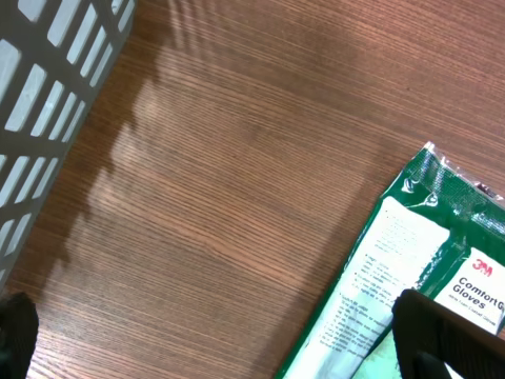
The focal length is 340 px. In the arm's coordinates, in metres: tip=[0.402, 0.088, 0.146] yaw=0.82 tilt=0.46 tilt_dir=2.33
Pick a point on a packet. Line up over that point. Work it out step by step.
Packet: at (447, 243)
Where the gripper would land: (208, 237)
Gap right in the image ≈ 0.173 m
Gap up in the image ≈ -0.002 m
Image right, in the arm's axes = (cos(yaw), sin(yaw)) = (cos(0.82), sin(0.82)) = (0.682, 0.731)
Image up, in the arm's axes = (-sin(yaw), cos(yaw)) = (-0.731, 0.682)
Move = gap right × image right + gap up × image up = 0.173 × (0.682, 0.731) + (-0.002) × (-0.731, 0.682) = (0.119, 0.125) m
New position = tip + move = (0.402, 0.088) + (0.119, 0.125) = (0.521, 0.213) m
Distance to move = √(0.119² + 0.125²) = 0.173 m
Lined up already (within 0.02 m)? 0.173 ≥ 0.02, so no
